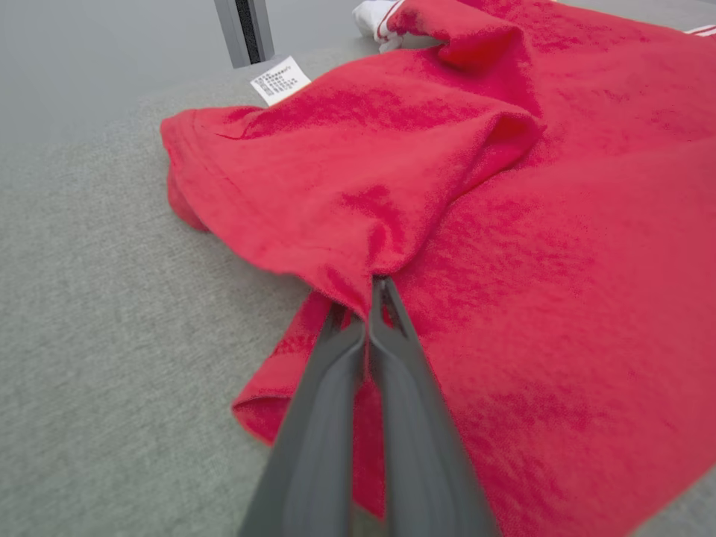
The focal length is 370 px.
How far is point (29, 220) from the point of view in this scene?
17.0 centimetres

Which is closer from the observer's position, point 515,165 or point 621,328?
point 621,328

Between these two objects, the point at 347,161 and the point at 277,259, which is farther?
the point at 347,161

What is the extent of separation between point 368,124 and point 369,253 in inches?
3.35

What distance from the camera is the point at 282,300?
0.128m

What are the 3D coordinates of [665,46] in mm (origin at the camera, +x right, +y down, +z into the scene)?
(193, -140, 212)

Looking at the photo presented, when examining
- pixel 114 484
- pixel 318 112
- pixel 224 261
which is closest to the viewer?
pixel 114 484

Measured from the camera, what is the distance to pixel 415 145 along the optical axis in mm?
149

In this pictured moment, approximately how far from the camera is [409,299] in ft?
0.388

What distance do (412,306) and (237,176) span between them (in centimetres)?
8.9

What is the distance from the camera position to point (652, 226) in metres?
0.129

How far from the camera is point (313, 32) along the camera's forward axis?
613mm

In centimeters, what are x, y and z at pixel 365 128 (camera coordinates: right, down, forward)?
(0.4, -6.4, 16.9)

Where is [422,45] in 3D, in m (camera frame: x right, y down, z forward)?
(0.040, -0.136, 0.222)

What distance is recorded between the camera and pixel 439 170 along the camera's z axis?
13.0 cm

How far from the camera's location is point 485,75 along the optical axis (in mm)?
193

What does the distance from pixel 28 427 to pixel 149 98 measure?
0.760ft

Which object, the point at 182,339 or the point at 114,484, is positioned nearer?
the point at 114,484

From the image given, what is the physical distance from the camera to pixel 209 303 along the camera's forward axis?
129mm

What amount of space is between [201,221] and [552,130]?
17.0 centimetres

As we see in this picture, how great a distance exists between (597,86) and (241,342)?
0.226m

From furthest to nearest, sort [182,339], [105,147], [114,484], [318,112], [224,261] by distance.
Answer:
[105,147] > [318,112] > [224,261] > [182,339] > [114,484]

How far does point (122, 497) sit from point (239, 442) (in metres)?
0.031
